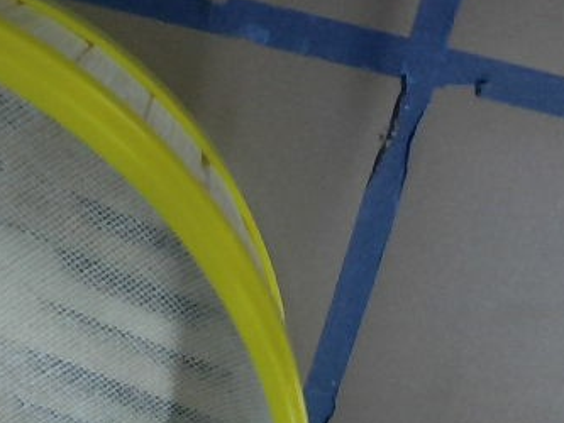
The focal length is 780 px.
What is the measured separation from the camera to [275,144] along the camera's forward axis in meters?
0.204

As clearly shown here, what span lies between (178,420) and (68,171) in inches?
2.71

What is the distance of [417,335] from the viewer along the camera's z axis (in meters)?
0.227

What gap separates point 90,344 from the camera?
18.5 centimetres

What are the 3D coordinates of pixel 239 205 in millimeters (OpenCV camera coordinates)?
(-9, -1, 171)

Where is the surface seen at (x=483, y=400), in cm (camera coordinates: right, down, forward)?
(5.9, 5.6, 23.5)

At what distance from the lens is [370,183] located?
0.210 metres

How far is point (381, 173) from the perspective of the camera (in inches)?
8.26

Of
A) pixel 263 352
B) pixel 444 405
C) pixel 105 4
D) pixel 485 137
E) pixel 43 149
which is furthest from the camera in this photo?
pixel 444 405

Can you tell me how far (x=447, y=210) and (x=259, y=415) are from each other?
7.5 centimetres

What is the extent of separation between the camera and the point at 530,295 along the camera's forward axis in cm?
22.6

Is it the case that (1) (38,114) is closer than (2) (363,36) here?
Yes

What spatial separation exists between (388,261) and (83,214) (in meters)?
0.087

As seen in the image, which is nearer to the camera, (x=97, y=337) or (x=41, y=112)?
(x=41, y=112)

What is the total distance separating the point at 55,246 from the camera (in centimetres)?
17.7

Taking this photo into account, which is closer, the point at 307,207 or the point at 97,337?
the point at 97,337

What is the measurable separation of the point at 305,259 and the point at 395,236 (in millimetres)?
25

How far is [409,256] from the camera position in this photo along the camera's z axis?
8.59 inches

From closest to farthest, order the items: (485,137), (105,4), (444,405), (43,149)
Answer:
1. (43,149)
2. (105,4)
3. (485,137)
4. (444,405)

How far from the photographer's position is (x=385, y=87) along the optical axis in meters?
0.202

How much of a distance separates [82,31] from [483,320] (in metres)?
0.135

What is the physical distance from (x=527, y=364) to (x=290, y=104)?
10.5 cm

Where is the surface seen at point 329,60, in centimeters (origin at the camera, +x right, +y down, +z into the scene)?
(1.2, -3.8, 19.8)
